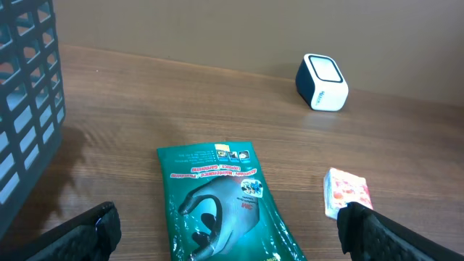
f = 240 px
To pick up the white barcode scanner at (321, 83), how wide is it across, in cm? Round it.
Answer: 12 cm
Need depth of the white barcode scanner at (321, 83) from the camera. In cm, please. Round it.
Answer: 51 cm
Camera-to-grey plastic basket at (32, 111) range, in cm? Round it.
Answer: 21 cm
